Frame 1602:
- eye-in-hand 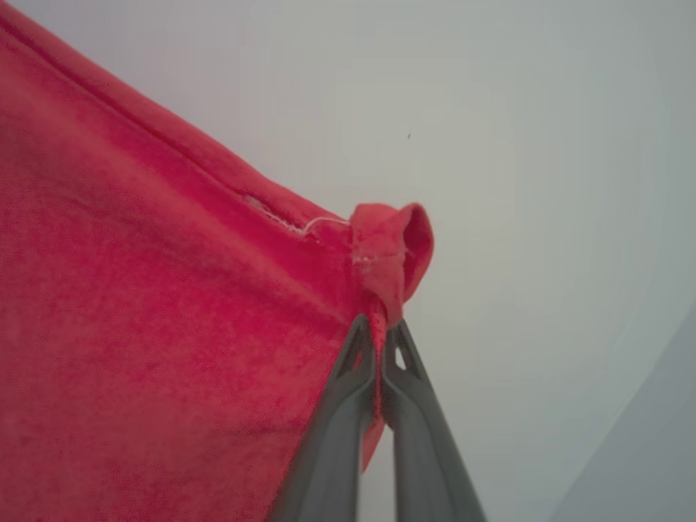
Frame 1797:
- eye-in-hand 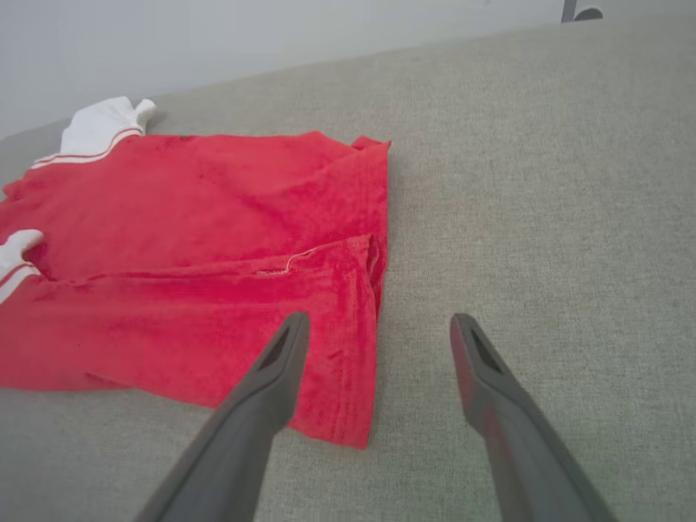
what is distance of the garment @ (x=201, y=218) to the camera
~11.1 inches.
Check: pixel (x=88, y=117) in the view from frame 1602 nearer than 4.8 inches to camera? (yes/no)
No.
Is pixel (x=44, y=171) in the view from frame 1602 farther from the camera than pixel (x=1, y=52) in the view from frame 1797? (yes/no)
No.
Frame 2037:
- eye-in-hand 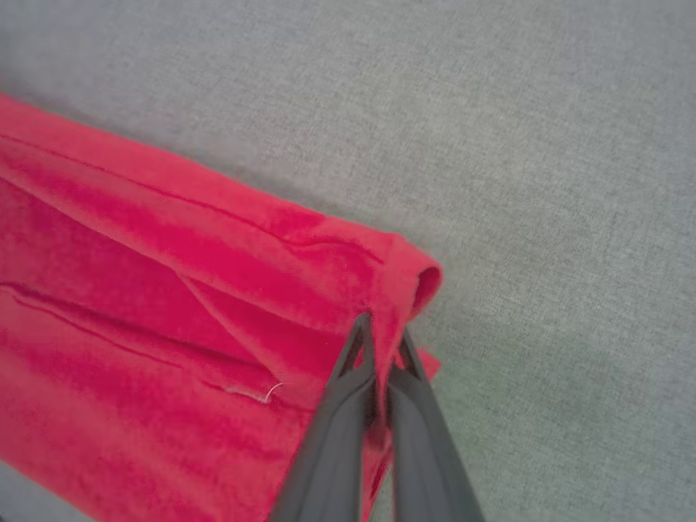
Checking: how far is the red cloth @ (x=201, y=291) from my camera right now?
~6.7 inches.
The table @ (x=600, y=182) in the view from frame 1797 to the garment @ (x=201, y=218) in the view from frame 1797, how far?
~11.1 inches.
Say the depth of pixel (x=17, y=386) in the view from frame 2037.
~6.7 inches.
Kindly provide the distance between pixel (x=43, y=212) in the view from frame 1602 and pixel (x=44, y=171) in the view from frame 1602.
~0.7 inches.
